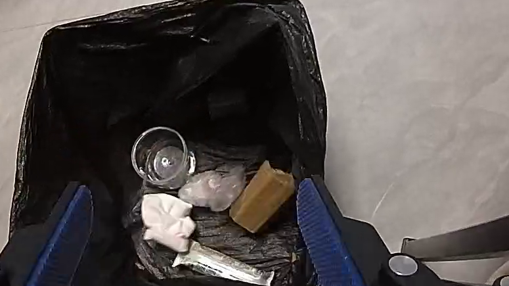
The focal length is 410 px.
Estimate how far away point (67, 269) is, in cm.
9.1
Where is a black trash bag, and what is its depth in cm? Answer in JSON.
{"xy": [225, 71], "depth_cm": 43.1}
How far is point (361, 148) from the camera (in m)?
0.538
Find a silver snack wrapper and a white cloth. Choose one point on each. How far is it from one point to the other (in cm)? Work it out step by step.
Silver snack wrapper: pixel (203, 258), depth ~ 50.4 cm
White cloth: pixel (167, 217), depth ~ 53.4 cm
Difference in the image plane ~ 7.0 cm
Depth difference = 53.4 - 50.4 = 3.0 cm
Total distance = sqrt(difference in the image plane**2 + depth difference**2) = sqrt(7.0**2 + 3.0**2) = 7.6 cm
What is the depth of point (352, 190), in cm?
51.7
